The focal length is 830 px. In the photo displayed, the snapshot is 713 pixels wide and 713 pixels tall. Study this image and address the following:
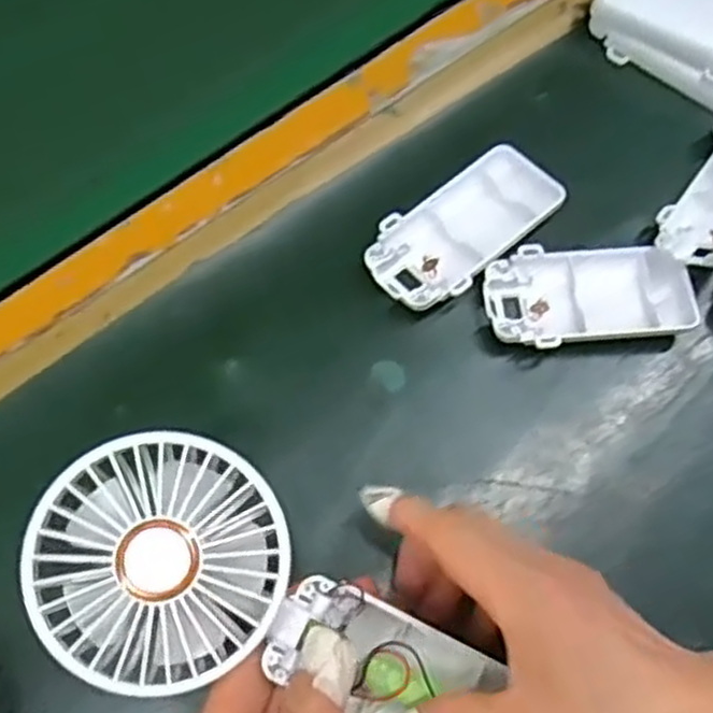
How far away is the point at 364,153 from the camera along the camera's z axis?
0.414 m

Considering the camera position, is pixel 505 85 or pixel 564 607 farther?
pixel 505 85

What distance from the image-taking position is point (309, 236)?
1.292 ft

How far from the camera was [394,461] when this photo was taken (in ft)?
1.196

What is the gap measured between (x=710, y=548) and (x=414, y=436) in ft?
0.457

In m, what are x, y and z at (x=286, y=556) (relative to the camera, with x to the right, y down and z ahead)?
(-0.024, 0.070, 0.285)

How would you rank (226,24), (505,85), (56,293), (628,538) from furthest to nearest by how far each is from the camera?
(226,24) → (505,85) → (56,293) → (628,538)

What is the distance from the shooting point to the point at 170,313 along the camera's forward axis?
1.260 feet

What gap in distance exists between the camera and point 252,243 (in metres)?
0.398

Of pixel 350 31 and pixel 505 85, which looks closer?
pixel 505 85

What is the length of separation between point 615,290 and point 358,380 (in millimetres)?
128

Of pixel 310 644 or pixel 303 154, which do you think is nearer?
pixel 310 644

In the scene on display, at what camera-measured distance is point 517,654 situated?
10.36 inches

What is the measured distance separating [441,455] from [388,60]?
0.210 m

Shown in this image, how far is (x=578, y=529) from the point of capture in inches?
14.04

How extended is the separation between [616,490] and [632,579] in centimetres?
3.9

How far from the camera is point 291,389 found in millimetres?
379

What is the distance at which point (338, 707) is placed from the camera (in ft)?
0.880

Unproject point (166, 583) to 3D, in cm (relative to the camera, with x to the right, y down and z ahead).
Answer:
(-6.3, 7.6, 27.3)

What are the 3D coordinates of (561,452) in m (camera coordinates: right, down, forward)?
(0.093, 0.044, 0.368)

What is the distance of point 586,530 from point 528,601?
104 millimetres

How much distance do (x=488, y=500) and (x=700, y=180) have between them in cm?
19.3

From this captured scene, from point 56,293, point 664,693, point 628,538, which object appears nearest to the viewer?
point 664,693
